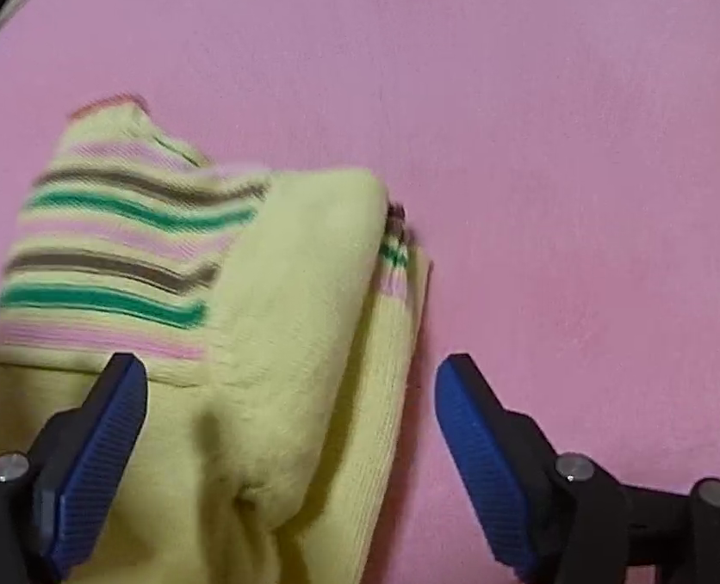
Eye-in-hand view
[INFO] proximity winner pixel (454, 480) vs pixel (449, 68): Pixel (454, 480).
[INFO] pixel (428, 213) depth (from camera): 235 millimetres.
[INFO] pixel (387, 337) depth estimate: 179 millimetres.
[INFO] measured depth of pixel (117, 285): 165 millimetres.
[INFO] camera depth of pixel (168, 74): 305 millimetres.
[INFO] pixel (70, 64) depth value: 330 millimetres.
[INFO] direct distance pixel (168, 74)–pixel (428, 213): 199 millimetres.
